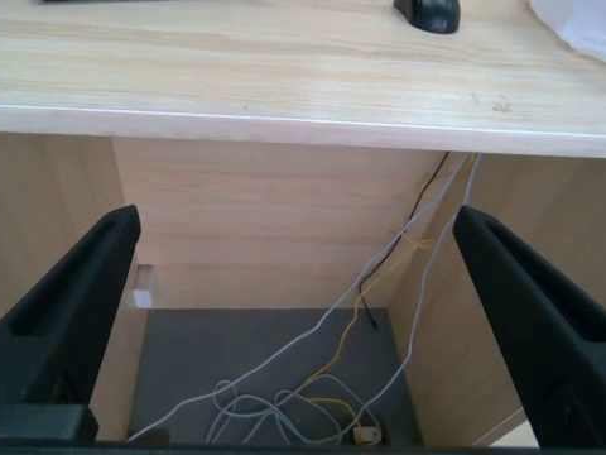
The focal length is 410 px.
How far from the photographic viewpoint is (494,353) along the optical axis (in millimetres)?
864

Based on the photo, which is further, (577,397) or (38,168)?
(38,168)

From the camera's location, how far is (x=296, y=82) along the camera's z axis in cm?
31.4

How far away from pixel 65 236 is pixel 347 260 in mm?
750

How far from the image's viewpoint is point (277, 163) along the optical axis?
0.906 m

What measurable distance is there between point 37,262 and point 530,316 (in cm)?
57.6

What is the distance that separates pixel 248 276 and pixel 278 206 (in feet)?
0.878

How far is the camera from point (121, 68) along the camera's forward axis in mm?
299

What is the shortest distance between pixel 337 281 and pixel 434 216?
0.330 meters

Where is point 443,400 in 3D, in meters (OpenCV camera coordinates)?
(0.334, 0.413, 1.039)

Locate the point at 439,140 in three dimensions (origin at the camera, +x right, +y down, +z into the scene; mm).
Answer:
(92, -59, 299)

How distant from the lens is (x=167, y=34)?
1.148 feet

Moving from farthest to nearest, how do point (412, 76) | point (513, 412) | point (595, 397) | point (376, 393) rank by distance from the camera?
point (376, 393) → point (513, 412) → point (412, 76) → point (595, 397)

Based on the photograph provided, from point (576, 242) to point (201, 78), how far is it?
63.8 cm

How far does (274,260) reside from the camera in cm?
113.5

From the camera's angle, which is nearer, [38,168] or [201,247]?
[38,168]

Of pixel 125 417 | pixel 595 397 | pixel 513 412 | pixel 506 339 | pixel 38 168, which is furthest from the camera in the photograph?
pixel 125 417

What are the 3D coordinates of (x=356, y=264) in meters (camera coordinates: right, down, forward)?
(0.146, 0.104, 1.190)

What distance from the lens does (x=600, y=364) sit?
83 millimetres

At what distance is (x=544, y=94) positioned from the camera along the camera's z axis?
0.357 meters

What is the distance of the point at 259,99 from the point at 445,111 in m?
0.132

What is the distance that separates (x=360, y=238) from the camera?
3.644ft

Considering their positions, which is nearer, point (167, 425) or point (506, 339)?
point (506, 339)
